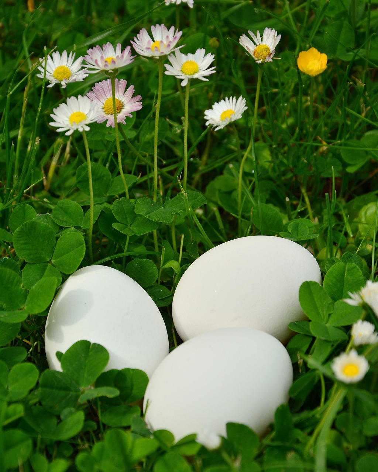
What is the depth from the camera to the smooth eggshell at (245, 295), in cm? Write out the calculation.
Edges: (178, 282), (320, 282)
True span across the line of sight ≈ 5.4 cm
Span in pixels = 320 - 178 = 142 px
Focal length ≈ 1300 px
Distance = focal length * true span / span in pixels = 1300 * 5.4 / 142 = 49.4 cm
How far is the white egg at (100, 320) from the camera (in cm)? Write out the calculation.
Edges: (44, 328), (166, 328)
True span across the line of sight ≈ 4.5 cm
Span in pixels = 166 - 44 = 122 px
Distance = focal length * true span / span in pixels = 1300 * 4.5 / 122 = 48.0 cm
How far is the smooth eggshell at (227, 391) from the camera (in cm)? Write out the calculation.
Edges: (148, 384), (291, 384)
True span across the line of sight ≈ 5.1 cm
Span in pixels = 291 - 148 = 143 px
Distance = focal length * true span / span in pixels = 1300 * 5.1 / 143 = 46.4 cm
